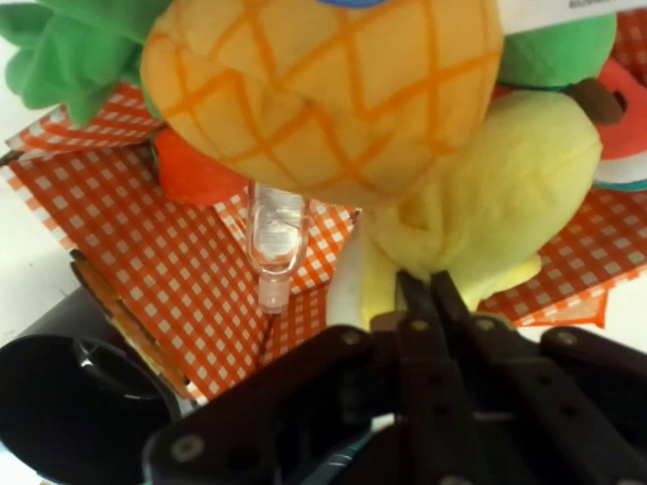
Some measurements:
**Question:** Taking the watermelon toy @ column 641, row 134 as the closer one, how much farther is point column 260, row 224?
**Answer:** Point column 260, row 224 is 7.1 cm farther back.

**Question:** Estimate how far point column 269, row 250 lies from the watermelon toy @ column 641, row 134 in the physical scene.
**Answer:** Approximately 18.3 cm.

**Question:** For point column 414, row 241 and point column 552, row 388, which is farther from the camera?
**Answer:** Farther: point column 414, row 241

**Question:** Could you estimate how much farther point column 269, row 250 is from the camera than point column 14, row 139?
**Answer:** It's 7.9 cm farther away.

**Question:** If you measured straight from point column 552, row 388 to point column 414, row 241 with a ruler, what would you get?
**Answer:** About 7.1 cm, straight-line.

